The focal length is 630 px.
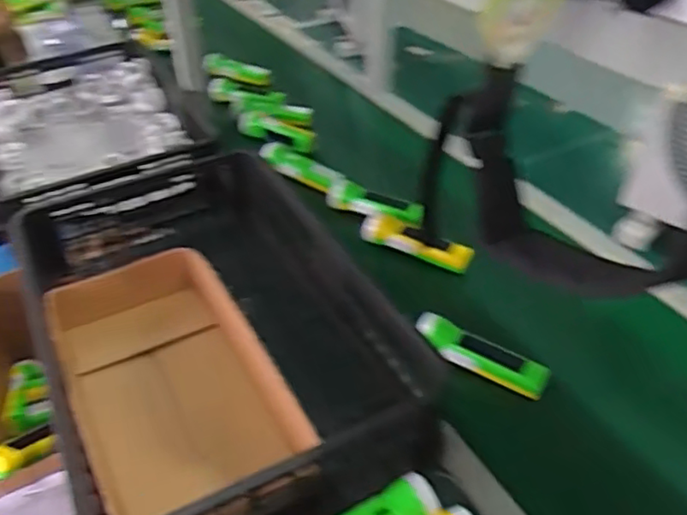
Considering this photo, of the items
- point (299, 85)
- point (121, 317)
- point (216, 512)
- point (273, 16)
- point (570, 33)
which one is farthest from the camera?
point (273, 16)

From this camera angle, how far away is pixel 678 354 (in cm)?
91.9

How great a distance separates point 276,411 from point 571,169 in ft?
2.980

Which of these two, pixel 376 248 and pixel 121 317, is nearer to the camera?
pixel 121 317

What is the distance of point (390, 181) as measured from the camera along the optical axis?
127.2 centimetres

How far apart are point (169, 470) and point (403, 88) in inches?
44.78

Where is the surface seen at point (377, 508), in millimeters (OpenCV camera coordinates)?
(36, 266, 664)

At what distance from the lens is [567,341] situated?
987mm

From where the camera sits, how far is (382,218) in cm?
106.1

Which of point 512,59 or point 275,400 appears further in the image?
point 275,400

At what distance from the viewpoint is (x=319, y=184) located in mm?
1180

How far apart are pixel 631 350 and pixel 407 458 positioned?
0.423m

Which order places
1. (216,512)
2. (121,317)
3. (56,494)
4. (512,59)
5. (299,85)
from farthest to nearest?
(299,85), (121,317), (56,494), (216,512), (512,59)

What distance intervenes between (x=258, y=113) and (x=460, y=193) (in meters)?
0.548

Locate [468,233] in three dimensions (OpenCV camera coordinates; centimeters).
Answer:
(19.3, -3.8, 100.3)

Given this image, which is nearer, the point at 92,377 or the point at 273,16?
the point at 92,377

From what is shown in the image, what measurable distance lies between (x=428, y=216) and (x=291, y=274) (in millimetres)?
239

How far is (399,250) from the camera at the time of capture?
105.6cm

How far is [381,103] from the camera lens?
1.454 metres

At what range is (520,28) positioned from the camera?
1.271 ft

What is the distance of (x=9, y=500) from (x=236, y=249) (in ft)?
1.631

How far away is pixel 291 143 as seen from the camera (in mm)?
1322

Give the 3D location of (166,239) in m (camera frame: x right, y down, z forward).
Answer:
(-0.307, -0.032, 1.070)
